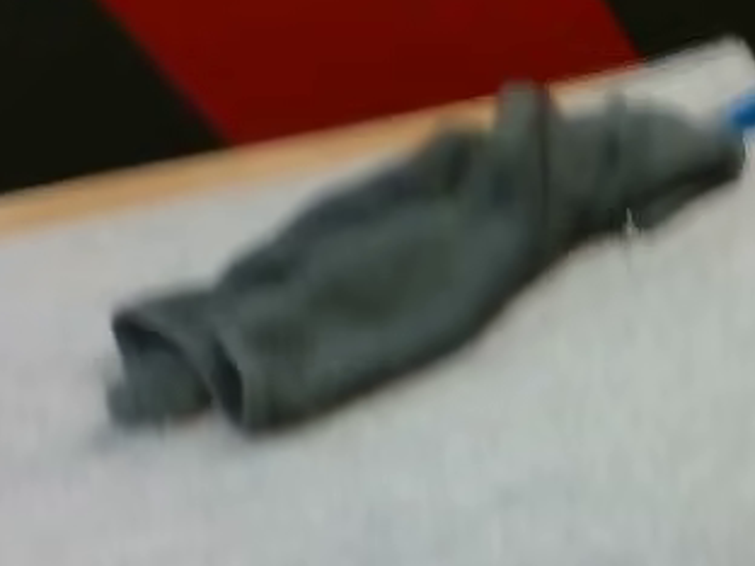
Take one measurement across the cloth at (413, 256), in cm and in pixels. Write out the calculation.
Physical size ≈ 26.6 cm
Edge pixels: (126, 422), (667, 111)
Apparent size = sqrt((667 - 126)^2 + (422 - 111)^2) = 624 px
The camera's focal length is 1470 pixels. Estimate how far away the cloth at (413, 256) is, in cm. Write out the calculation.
Distance = focal length * physical size / apparent size = 1470 * 26.6 / 624 = 62.7 cm
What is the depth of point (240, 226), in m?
0.69
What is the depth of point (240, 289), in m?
0.61
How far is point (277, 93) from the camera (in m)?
0.98
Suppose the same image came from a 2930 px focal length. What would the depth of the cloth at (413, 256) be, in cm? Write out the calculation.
Distance = focal length * physical size / apparent size = 2930 * 26.6 / 624 = 124.9 cm
